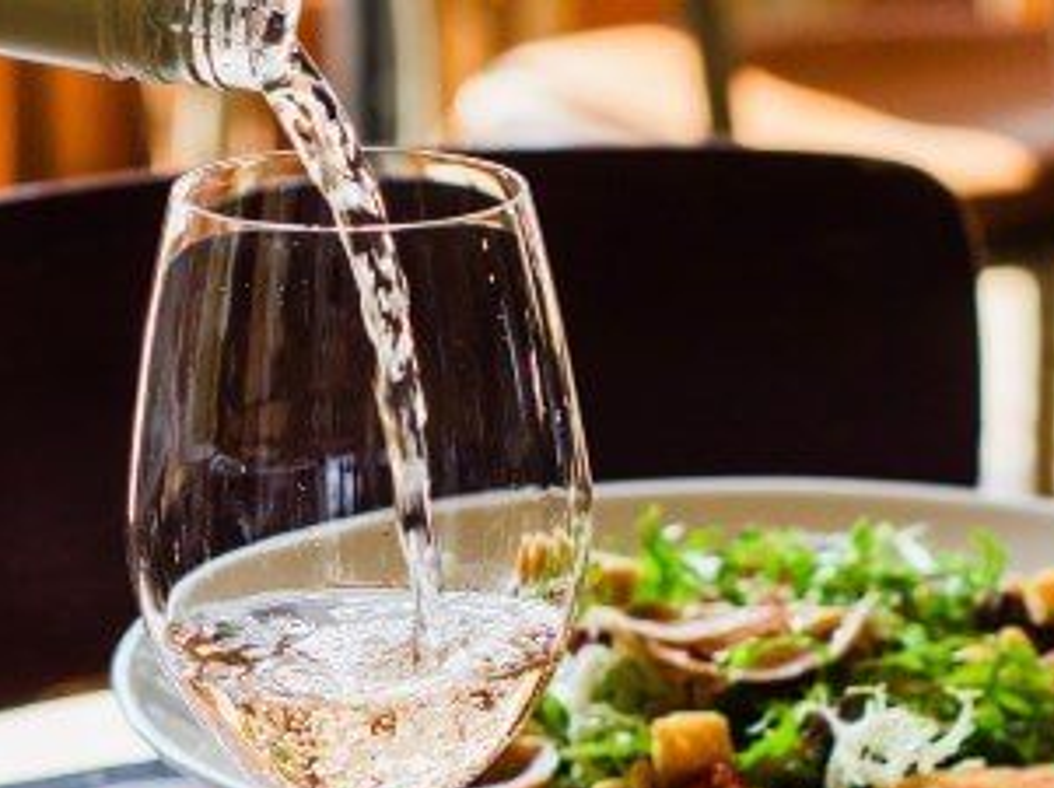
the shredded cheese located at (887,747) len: 3.5cm
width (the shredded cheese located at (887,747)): 2.0cm
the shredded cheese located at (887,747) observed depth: 112.0cm
